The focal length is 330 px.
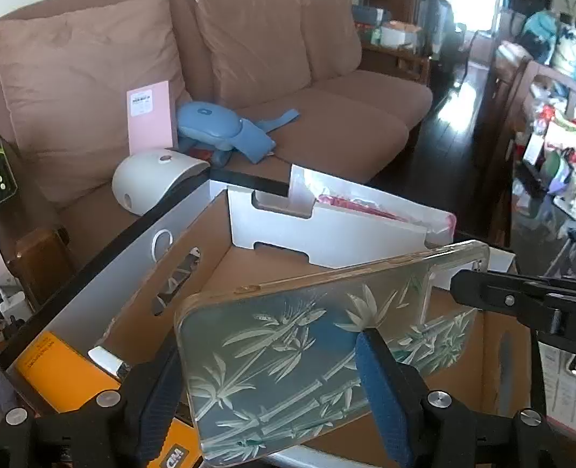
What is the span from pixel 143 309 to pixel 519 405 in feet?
0.805

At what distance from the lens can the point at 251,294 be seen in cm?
9.6

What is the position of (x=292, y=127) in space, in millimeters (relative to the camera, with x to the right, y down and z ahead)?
(14, -321, 968)

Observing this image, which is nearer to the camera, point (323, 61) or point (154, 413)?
point (154, 413)

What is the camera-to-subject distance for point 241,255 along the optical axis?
304 mm

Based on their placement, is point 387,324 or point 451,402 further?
point 387,324

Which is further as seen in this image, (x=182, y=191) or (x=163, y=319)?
(x=182, y=191)

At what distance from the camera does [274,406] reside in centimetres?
10.8

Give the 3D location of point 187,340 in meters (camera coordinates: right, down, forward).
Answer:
(-0.029, 0.030, 0.089)

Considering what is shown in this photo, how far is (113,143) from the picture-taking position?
0.695m

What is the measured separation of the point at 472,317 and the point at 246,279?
0.604 feet

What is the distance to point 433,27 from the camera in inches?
102.39

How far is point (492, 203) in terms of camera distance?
1.506 meters

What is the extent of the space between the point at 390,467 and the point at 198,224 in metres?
0.222

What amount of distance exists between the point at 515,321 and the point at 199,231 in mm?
249

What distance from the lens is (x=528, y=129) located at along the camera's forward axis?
1027 mm

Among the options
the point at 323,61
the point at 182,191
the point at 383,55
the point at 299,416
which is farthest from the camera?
the point at 383,55

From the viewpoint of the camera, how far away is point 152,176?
22.95 inches

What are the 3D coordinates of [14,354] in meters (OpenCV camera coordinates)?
(-0.175, 0.075, 0.149)

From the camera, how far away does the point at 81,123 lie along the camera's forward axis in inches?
24.87

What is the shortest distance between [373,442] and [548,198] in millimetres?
1128

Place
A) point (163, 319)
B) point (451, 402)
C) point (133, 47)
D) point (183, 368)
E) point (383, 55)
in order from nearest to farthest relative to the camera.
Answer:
point (451, 402) → point (183, 368) → point (163, 319) → point (133, 47) → point (383, 55)

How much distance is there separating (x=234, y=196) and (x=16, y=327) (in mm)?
363
